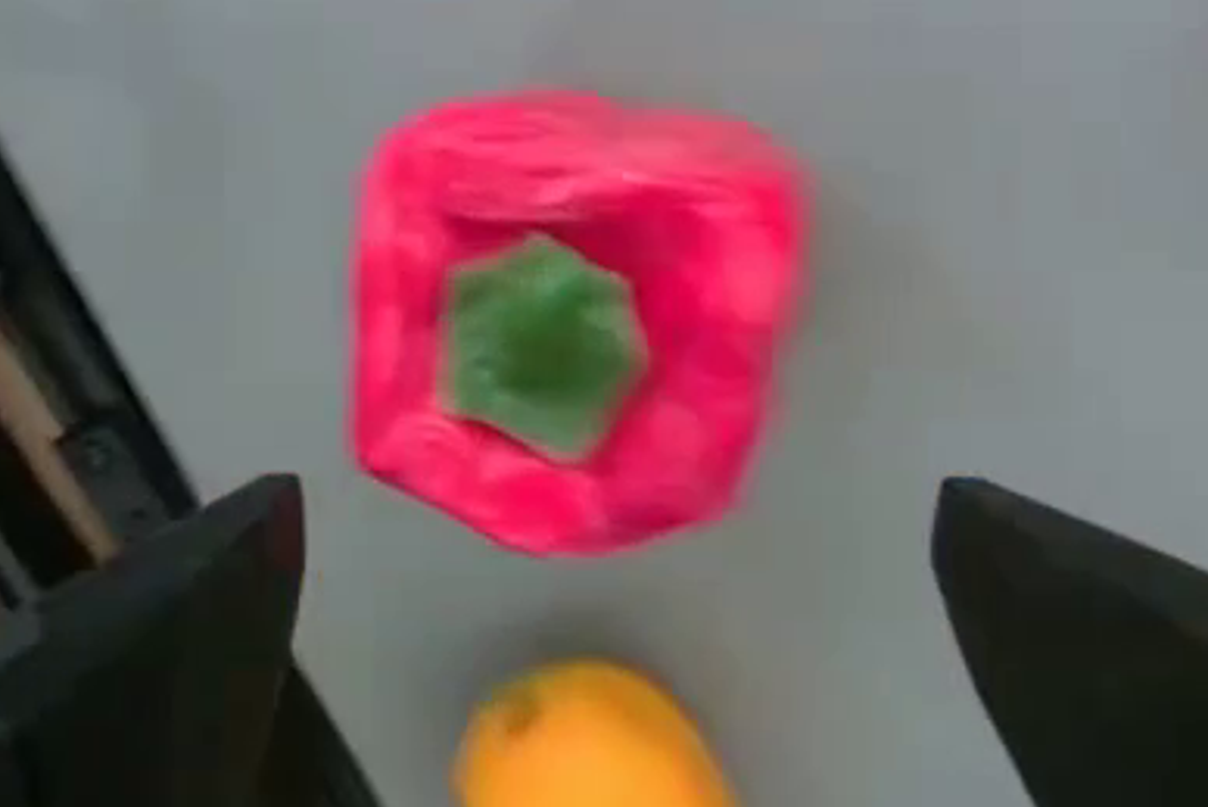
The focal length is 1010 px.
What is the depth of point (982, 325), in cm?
19.5
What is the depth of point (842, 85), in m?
0.184
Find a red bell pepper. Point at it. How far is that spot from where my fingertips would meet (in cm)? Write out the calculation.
Where the fingertips would meet: pixel (625, 519), depth ≈ 11.0 cm
Red bell pepper: pixel (571, 319), depth ≈ 13.8 cm
Forward = object depth − fingertip depth = 13.8 − 11.0 = 2.8 cm
Right of the fingertips ≈ -0.5 cm
Down from the fingertips ≈ -2.2 cm
Distance = √(forward² + right² + down²) = √(2.8² + (-0.5)² + (-2.2)²) = 3.6 cm
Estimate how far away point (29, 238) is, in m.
0.219
